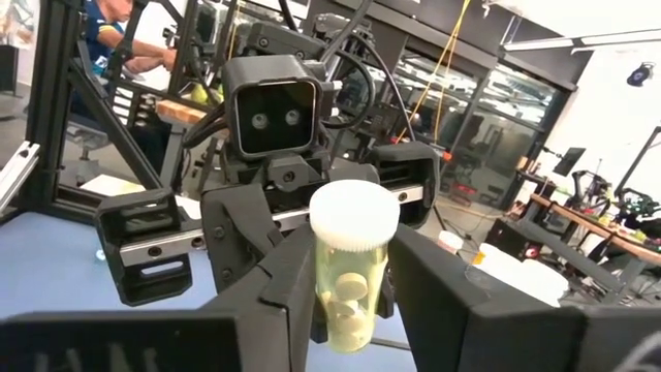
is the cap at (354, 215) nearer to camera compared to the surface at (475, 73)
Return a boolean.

true

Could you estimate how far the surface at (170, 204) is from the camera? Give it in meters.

0.169 m

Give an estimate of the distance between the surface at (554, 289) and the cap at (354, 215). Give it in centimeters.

30.4 cm

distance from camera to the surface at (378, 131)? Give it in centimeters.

426.0 cm

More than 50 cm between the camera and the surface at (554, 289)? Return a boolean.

false

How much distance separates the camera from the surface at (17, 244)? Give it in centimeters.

43.0 cm

